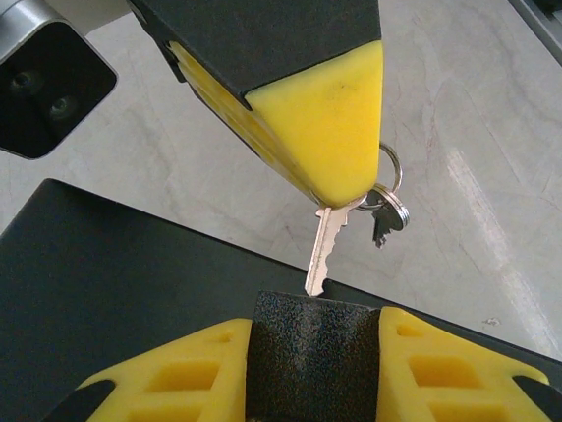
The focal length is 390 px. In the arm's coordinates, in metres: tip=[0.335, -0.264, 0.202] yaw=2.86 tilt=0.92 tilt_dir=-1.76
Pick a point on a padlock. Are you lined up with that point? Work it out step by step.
Padlock: at (312, 352)
Going straight down, the gripper lands at: (312, 337)
Offset right in the picture: about 0.001 m
Offset up in the picture: about -0.004 m
Picture right, in the arm's axes = (cos(yaw), sin(yaw)) = (cos(2.86), sin(2.86)) = (-0.961, 0.278)
Picture up, in the arm's axes = (-sin(yaw), cos(yaw)) = (-0.278, -0.961)
Move = offset right * picture right + offset up * picture up = 0.001 * (-0.961, 0.278) + (-0.004) * (-0.278, -0.961) = (0.000, 0.004) m
Goal = tip + move = (0.335, -0.264) + (0.000, 0.004) = (0.335, -0.260) m
Distance to move = sqrt(0.000^2 + 0.004^2) = 0.004 m
Lined up (within 0.02 m)? 0.004 < 0.02, so yes
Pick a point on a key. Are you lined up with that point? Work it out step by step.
Key: at (323, 247)
Going straight down, the gripper lands at: (312, 337)
Offset right in the picture: about 0.004 m
Offset up in the picture: about 0.021 m
Picture right, in the arm's axes = (cos(yaw), sin(yaw)) = (cos(2.86), sin(2.86)) = (-0.961, 0.278)
Picture up, in the arm's axes = (-sin(yaw), cos(yaw)) = (-0.278, -0.961)
Move = offset right * picture right + offset up * picture up = 0.004 * (-0.961, 0.278) + 0.021 * (-0.278, -0.961) = (-0.010, -0.019) m
Goal = tip + move = (0.335, -0.264) + (-0.010, -0.019) = (0.325, -0.283) m
Distance to move = sqrt((-0.010)^2 + (-0.019)^2) = 0.021 m
Lined up (within 0.02 m)? 0.021 >= 0.02, so no
